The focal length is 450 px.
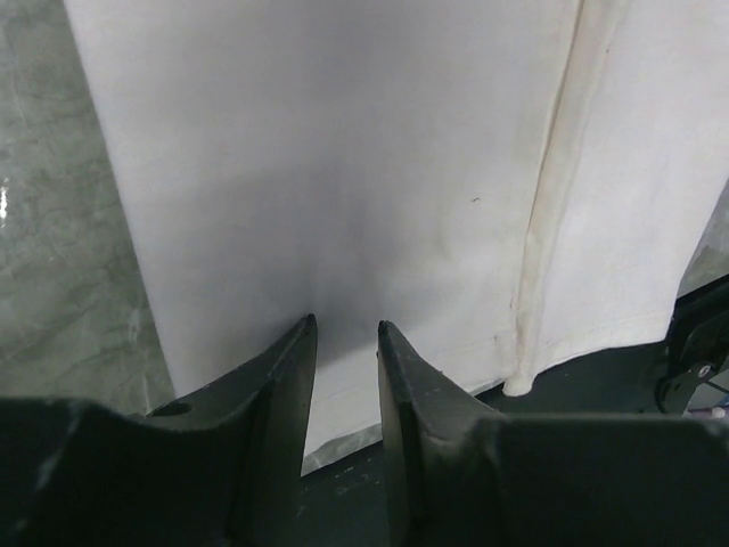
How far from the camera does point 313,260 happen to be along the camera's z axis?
141 millimetres

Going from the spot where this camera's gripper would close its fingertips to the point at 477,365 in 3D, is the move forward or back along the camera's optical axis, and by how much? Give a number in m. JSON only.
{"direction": "forward", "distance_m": 0.049}

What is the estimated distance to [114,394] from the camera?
0.134 meters

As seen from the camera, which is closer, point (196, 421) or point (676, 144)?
point (196, 421)

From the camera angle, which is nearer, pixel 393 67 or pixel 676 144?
pixel 393 67

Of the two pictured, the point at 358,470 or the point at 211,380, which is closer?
the point at 211,380

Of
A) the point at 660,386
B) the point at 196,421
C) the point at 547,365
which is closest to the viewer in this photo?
the point at 196,421

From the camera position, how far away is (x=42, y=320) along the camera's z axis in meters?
0.115

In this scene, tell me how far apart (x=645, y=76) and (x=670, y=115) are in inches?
1.08

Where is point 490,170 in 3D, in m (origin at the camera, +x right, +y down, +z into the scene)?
(0.044, -0.037, 0.155)

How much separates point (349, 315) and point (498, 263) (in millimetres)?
65

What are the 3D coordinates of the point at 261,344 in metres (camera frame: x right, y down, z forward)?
(-0.034, 0.023, 0.147)

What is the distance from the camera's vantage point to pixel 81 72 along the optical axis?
3.75 inches

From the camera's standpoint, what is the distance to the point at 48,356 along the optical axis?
0.120 metres

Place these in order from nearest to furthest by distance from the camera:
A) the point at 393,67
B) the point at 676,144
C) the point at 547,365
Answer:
1. the point at 393,67
2. the point at 676,144
3. the point at 547,365

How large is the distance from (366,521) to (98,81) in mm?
214

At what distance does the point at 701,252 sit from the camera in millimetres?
251

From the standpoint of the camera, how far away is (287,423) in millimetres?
97

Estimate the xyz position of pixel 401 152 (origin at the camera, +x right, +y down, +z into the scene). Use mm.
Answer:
(12, -38, 136)

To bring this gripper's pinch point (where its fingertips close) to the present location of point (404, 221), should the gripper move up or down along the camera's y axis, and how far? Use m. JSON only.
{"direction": "up", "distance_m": 0.036}

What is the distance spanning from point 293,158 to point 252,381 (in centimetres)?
6.3

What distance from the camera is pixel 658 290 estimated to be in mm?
236

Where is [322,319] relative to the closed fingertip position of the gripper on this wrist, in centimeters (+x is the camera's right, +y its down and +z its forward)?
(-0.8, -0.3, 0.3)

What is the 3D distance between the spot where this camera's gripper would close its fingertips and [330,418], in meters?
0.048

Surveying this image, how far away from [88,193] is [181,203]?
21mm

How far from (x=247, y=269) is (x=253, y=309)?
1.4 cm

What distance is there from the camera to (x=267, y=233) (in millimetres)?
130
